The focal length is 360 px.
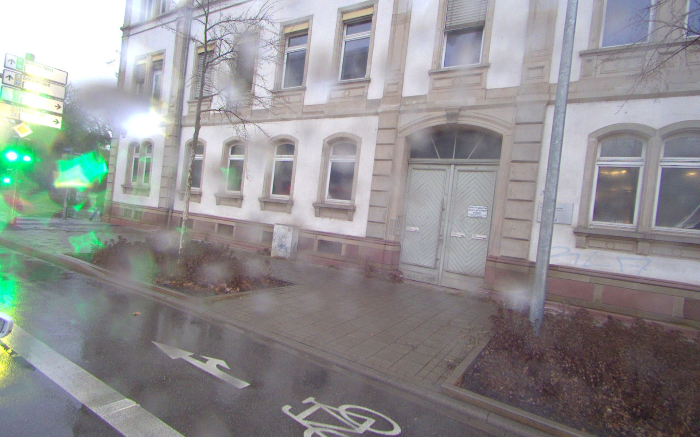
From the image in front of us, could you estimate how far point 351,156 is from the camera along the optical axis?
1093cm

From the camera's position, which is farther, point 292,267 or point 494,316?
point 292,267

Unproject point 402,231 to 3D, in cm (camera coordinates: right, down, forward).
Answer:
(144, 8, 1022)

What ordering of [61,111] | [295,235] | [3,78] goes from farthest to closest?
1. [61,111]
2. [3,78]
3. [295,235]

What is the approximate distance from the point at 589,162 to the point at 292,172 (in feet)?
26.7

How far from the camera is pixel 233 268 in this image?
7.67 m

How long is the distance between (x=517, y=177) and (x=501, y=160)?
862mm

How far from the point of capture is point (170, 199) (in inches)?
599

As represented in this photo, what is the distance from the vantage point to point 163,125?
1560 centimetres

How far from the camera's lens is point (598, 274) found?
7.39 m

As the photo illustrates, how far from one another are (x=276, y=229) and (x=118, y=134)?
38.2ft

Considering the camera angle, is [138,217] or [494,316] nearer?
[494,316]

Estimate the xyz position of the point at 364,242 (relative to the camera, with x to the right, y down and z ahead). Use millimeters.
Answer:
(379, 383, 10275)

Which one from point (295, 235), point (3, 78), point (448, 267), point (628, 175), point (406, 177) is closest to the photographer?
point (628, 175)

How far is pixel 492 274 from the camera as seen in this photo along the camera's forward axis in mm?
8438

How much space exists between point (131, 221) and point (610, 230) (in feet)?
59.3

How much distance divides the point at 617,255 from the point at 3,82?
19406 mm

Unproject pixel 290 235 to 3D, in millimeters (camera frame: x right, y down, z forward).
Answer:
(-1904, 218, 11256)

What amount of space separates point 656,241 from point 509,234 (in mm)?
2606

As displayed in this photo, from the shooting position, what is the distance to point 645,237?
6.94 m

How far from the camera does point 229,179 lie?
13909 mm

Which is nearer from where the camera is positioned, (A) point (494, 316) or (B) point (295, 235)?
(A) point (494, 316)

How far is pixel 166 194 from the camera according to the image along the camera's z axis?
15.2 meters
